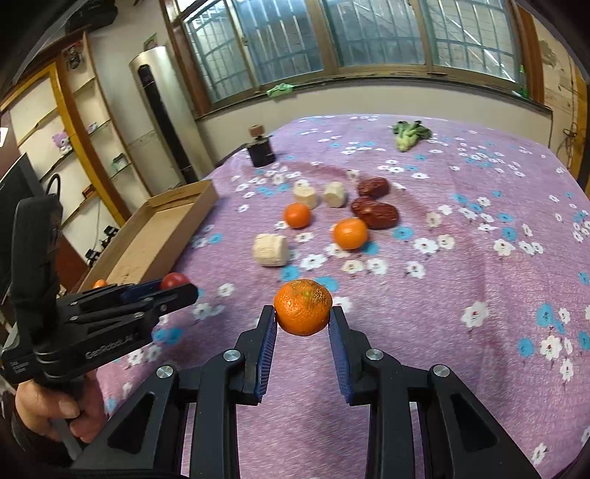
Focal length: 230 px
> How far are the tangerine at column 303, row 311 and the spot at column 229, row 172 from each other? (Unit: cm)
45.9
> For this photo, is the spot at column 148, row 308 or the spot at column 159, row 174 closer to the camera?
spot at column 148, row 308
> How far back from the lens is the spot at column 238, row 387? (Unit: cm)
6.4
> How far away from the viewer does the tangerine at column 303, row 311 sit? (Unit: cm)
10.9
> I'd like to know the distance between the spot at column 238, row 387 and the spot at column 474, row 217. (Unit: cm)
29.2
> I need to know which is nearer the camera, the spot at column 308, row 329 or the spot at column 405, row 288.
spot at column 308, row 329
